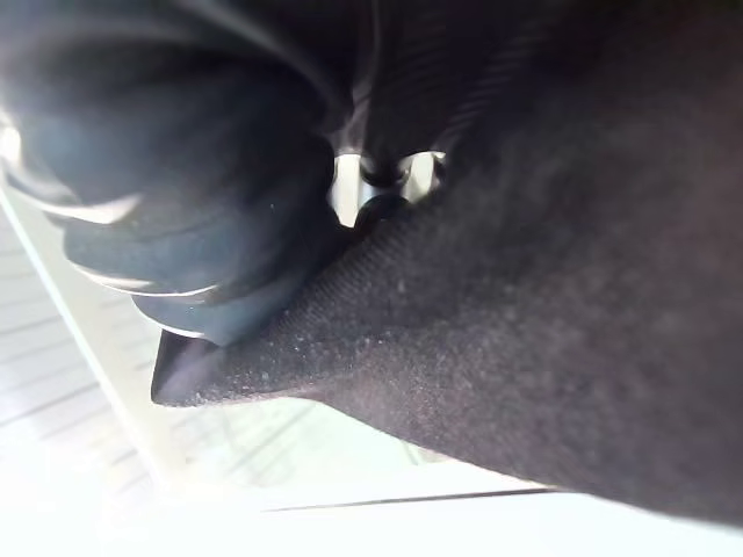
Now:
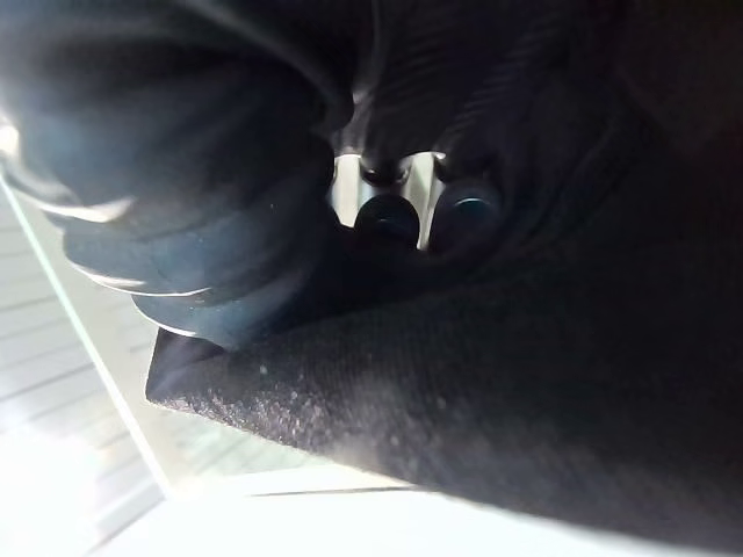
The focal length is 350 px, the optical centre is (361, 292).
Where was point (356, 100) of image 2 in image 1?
on the gripper
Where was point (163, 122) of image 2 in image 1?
on the gripper
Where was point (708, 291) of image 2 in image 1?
out of view
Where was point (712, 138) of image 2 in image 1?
out of view
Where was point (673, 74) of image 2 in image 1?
out of view
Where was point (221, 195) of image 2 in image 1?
on the gripper
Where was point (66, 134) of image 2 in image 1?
on the gripper
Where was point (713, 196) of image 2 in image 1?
out of view
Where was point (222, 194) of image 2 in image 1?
on the gripper
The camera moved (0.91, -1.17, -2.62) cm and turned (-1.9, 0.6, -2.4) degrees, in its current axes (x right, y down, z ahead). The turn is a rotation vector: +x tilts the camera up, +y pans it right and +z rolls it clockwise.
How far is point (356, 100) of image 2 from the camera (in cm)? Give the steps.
Match in image 1: it moves with the camera, so can't triangulate
Estimated depth ≈ 6.2 cm
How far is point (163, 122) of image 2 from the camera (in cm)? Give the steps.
Match in image 1: it moves with the camera, so can't triangulate
Estimated depth ≈ 4.1 cm
